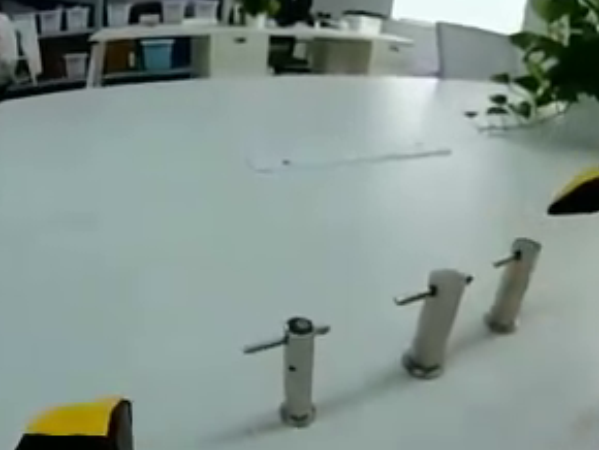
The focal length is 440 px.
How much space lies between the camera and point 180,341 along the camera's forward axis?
25.5cm

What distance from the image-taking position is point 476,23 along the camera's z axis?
125.28 inches

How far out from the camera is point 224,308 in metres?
0.29

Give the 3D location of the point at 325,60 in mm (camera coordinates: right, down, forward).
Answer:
(206, -1459, 3710)

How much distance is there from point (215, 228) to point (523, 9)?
3328 millimetres

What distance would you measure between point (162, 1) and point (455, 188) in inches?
194.91

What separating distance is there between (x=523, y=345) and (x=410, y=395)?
9.4 cm

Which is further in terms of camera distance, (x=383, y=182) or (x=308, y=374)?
(x=383, y=182)

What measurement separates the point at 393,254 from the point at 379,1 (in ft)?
15.72

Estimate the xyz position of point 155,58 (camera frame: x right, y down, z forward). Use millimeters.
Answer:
(-1566, -1734, 4253)

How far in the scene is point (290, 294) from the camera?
30.3cm

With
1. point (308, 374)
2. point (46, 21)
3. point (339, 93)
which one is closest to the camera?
point (308, 374)

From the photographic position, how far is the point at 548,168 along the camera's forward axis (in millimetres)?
587

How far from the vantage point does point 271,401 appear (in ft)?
0.72

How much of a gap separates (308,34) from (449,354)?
3306 mm

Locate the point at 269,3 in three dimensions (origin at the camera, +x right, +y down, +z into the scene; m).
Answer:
(-0.272, -1.700, 3.072)

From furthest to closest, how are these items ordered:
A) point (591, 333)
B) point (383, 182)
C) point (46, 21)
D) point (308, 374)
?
point (46, 21) → point (383, 182) → point (591, 333) → point (308, 374)

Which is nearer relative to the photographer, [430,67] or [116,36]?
[116,36]

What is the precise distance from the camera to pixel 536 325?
0.27 m

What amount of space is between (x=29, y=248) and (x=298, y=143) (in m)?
0.38

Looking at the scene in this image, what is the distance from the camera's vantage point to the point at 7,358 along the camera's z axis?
8.70 inches

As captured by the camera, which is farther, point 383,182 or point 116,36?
point 116,36

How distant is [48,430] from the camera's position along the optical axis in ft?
0.28
